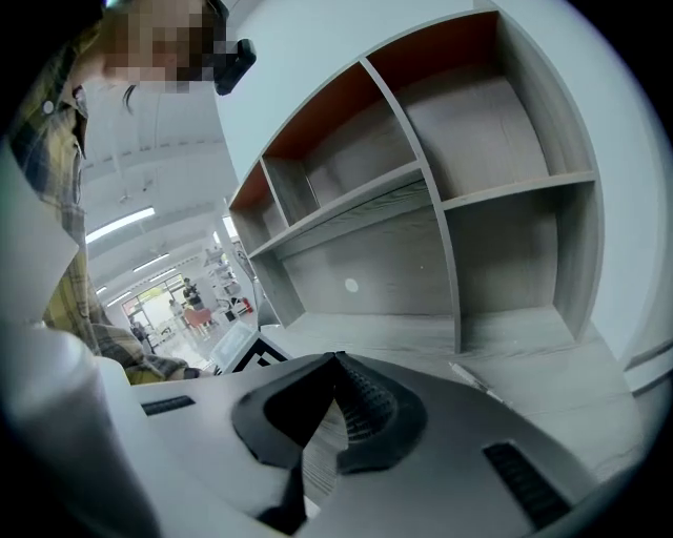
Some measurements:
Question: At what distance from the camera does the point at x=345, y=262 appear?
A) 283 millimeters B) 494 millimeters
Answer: B) 494 millimeters

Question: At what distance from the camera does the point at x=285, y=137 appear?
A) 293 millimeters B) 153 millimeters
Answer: A) 293 millimeters

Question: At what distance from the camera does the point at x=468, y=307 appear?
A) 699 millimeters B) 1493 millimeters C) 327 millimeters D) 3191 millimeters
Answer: C) 327 millimeters

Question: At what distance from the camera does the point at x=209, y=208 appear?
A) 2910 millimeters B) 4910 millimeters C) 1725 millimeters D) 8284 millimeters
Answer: A) 2910 millimeters

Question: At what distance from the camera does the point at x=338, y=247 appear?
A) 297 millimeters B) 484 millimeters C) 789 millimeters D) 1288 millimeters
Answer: B) 484 millimeters

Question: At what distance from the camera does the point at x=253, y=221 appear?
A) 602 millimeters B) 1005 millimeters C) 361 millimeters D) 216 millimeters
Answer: A) 602 millimeters

